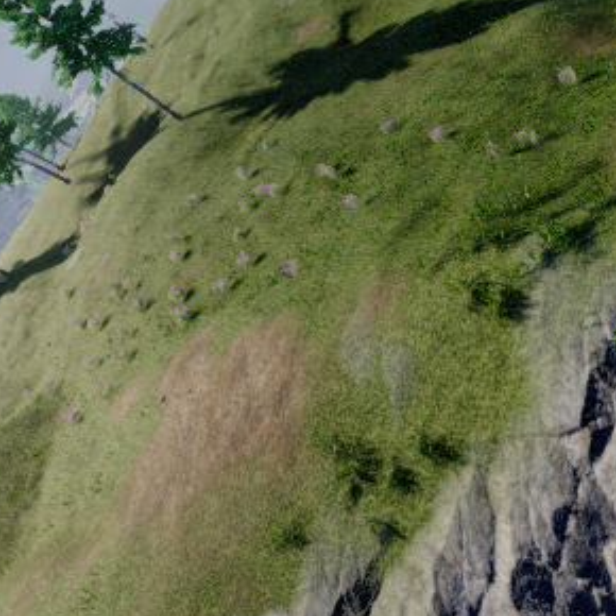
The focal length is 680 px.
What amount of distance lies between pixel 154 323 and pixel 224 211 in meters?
5.40

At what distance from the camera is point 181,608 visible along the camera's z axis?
1779cm

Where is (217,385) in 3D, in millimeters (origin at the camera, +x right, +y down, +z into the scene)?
(-2421, 1960, 20012)

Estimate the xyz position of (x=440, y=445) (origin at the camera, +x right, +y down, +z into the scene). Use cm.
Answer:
(271, 261, 1411)

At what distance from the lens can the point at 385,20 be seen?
31.0m

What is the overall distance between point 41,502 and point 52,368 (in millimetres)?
8078

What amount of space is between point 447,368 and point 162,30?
47990 mm

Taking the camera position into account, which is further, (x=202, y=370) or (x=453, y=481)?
(x=202, y=370)

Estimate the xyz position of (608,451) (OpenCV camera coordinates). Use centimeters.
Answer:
(491, 225, 1121)

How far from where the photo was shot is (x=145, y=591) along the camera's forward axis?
1878 centimetres

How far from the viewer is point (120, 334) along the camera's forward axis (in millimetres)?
28393

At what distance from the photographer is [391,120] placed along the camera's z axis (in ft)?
79.1

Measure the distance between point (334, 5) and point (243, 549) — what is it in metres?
27.2

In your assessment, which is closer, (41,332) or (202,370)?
(202,370)

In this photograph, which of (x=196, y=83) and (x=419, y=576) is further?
(x=196, y=83)

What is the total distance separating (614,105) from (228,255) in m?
15.1

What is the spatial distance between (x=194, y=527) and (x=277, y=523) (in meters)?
2.70

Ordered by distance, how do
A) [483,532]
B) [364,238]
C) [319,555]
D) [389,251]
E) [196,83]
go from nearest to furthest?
[483,532], [319,555], [389,251], [364,238], [196,83]

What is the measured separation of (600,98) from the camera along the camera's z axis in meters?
17.4

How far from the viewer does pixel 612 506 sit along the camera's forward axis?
36.7ft

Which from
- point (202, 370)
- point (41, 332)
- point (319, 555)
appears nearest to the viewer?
point (319, 555)

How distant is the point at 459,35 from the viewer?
1004 inches

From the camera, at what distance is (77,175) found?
2049 inches
